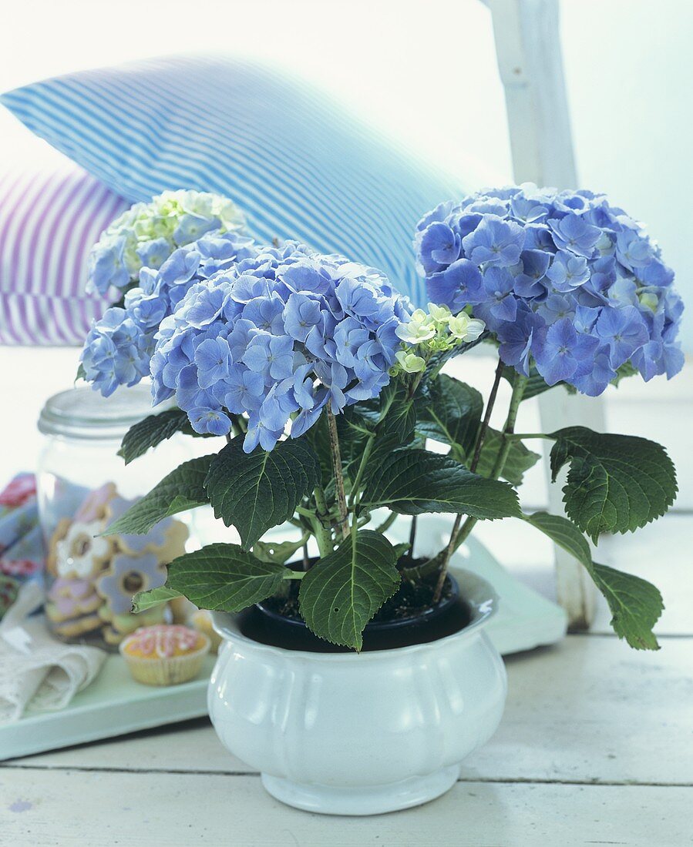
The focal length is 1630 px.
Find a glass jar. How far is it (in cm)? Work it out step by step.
Position in the image: (92, 507)
Edge pixels: (92, 390), (102, 646)
Size in pixels = √((102 - 92)² + (646 - 390)²) = 256 px
Actual size ≈ 22.7 cm
Distance = focal length × actual size / size in pixels = 1630 × 22.7 / 256 = 144.5 cm
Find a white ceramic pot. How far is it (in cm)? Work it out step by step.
Position in the image: (361, 712)
Edge pixels: (218, 733), (503, 694)
Size in pixels = √((503 - 218)² + (733 - 694)²) = 288 px
Actual size ≈ 19.4 cm
Distance = focal length × actual size / size in pixels = 1630 × 19.4 / 288 = 109.8 cm
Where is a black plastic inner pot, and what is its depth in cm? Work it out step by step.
Position in the image: (372, 634)
Edge pixels: (242, 633), (469, 619)
Size in pixels = √((469 - 242)² + (633 - 619)²) = 227 px
Actual size ≈ 15.5 cm
Distance = focal length × actual size / size in pixels = 1630 × 15.5 / 227 = 111.3 cm
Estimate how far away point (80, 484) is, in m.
1.467
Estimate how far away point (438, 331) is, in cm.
95.4
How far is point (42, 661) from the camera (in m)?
1.339
